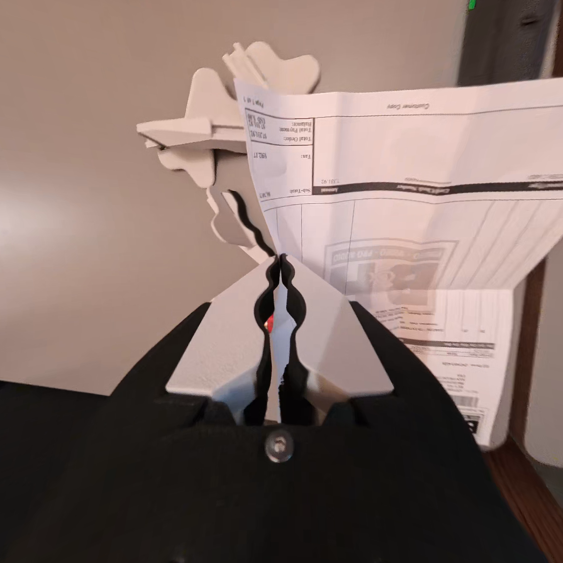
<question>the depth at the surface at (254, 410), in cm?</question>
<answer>That's 28.7 cm.</answer>
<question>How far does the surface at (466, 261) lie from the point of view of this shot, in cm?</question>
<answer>19.3 cm.</answer>
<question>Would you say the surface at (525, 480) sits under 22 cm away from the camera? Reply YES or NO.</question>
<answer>NO</answer>
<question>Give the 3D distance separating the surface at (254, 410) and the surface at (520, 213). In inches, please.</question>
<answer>Somewhere around 12.4 in.</answer>
